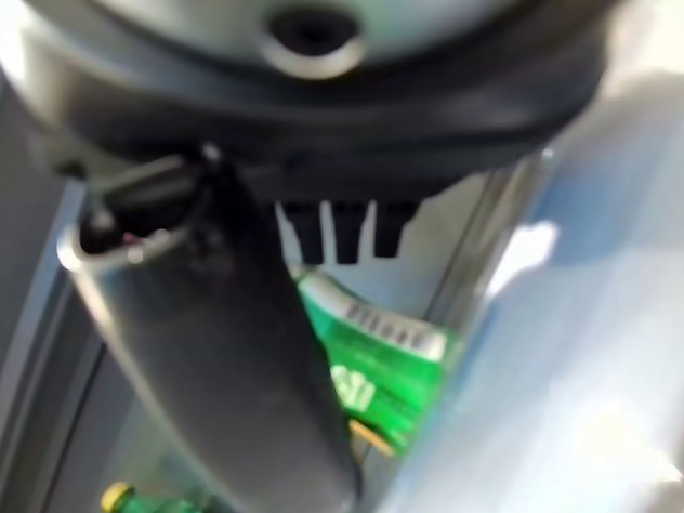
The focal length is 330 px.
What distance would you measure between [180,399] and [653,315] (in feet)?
0.414

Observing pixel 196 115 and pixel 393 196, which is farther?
pixel 393 196

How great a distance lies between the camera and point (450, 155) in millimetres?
57

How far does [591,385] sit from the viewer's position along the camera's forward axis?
0.325 feet

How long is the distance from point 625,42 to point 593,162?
0.046 metres

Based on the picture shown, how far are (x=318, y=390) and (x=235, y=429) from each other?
1.7 centimetres

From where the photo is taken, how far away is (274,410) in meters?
0.061

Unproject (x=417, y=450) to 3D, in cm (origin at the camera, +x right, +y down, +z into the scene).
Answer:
(2.9, 7.4, 12.3)

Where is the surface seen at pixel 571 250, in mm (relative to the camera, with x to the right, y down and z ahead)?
(82, -2, 117)

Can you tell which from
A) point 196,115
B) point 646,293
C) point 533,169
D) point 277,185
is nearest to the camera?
point 196,115

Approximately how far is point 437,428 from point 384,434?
0.078 ft

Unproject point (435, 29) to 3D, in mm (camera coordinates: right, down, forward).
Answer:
(12, -30, 44)

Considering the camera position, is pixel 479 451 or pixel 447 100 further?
pixel 479 451

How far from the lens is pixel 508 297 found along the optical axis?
0.122m

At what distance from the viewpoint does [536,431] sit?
0.105 m

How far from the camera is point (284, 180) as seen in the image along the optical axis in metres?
0.068

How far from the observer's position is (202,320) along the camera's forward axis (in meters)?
0.051

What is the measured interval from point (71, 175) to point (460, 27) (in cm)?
7.2

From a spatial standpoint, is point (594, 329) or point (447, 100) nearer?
point (447, 100)

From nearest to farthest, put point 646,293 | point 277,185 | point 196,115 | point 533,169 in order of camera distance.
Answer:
1. point 196,115
2. point 277,185
3. point 646,293
4. point 533,169

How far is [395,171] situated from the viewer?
0.204 ft

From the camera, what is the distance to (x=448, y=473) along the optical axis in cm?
11.7

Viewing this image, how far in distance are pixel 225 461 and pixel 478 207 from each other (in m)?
0.203
